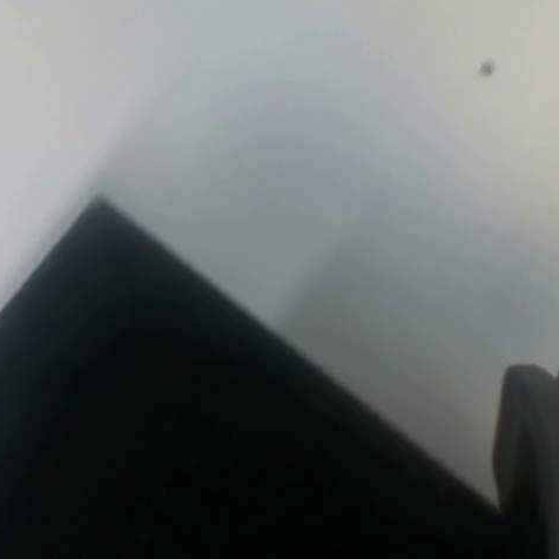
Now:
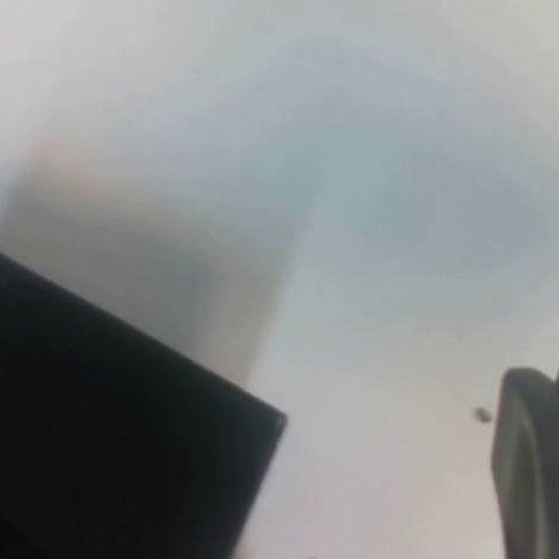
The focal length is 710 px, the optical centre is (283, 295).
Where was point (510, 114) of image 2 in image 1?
out of view
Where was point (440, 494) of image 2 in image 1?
out of view
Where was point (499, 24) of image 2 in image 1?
out of view
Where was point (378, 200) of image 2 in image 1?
out of view
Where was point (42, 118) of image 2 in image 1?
[339, 251]
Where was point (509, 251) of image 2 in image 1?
out of view
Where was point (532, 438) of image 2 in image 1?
on the gripper
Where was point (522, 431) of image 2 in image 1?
on the gripper
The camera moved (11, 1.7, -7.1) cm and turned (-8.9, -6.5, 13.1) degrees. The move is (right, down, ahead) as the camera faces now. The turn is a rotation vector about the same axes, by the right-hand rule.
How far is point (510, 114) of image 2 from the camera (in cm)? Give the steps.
Match in image 1: out of view, so can't triangulate
Estimated depth ≈ 18.9 cm
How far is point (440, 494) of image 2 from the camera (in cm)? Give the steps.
Match in image 1: out of view, so can't triangulate
Estimated depth ≈ 19.8 cm
